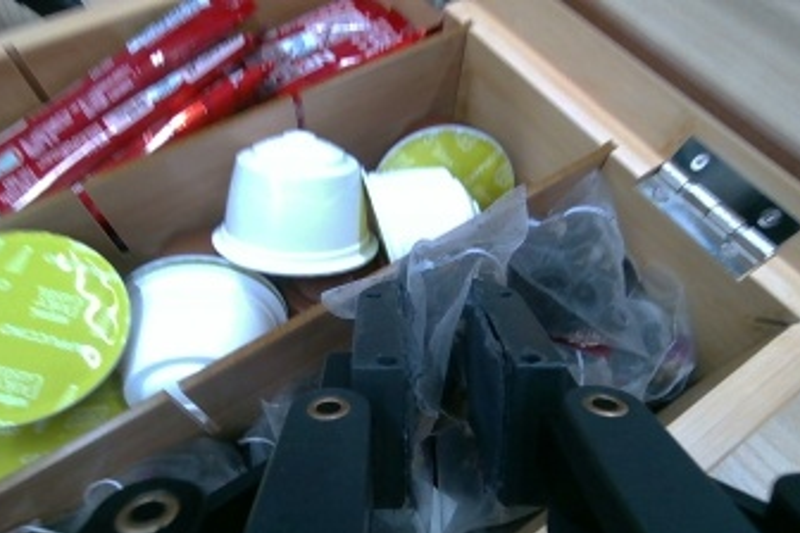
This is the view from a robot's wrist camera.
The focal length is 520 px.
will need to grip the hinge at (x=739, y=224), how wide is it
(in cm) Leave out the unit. 2.1
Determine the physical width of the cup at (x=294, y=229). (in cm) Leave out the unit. 4.1
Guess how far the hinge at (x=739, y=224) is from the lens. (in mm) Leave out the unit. 143
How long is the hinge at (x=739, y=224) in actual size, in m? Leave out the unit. 0.038
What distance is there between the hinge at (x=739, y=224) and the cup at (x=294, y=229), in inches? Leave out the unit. 4.9
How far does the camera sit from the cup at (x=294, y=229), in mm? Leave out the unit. 147
